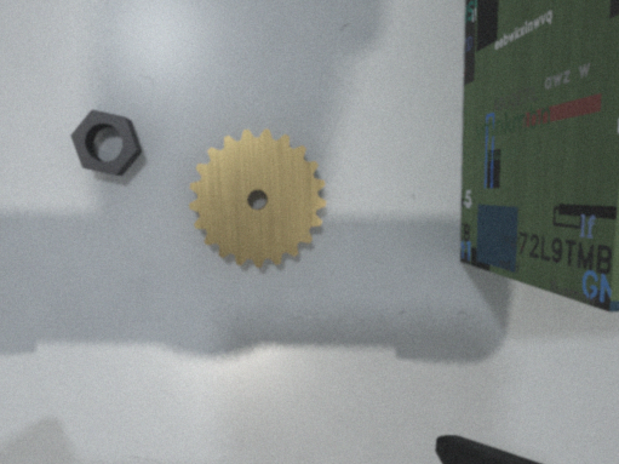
Q1. Gripper aimed at the gear at column 280, row 188, within 4 centimeters?
A1. No

Q2. Of the spot at pixel column 1, row 43 and the nut at column 90, row 133, which do my fingertips lie closer to? Use a full sentence.
A2. Out of the spot at pixel column 1, row 43 and the nut at column 90, row 133, the TCP is closer to the nut at column 90, row 133.

Q3. Relative to my fingertips, how far to the side is the spot at pixel column 474, row 379? Use a full sentence.
A3. Compared with the fingertips, the spot at pixel column 474, row 379 sits off to the side by 8.1 centimeters to the right.

